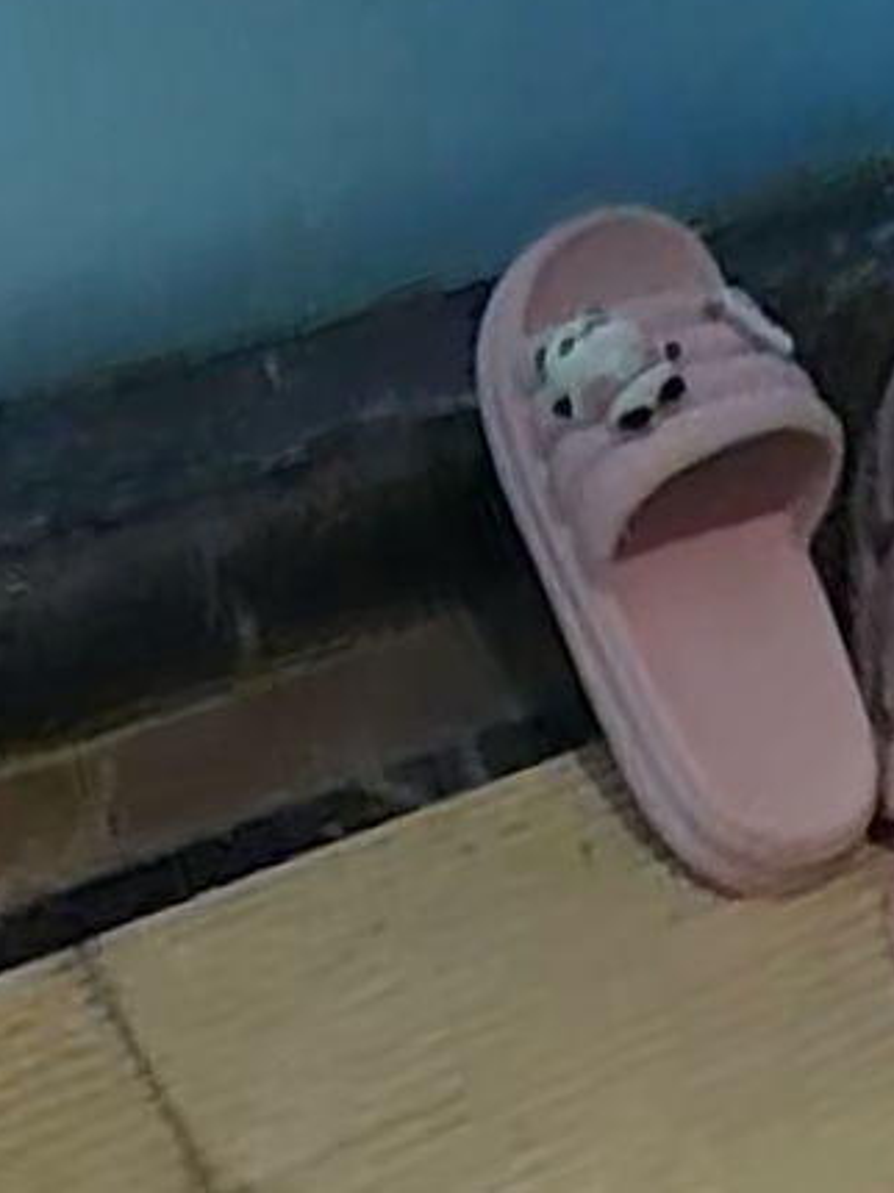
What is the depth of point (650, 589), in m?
0.698
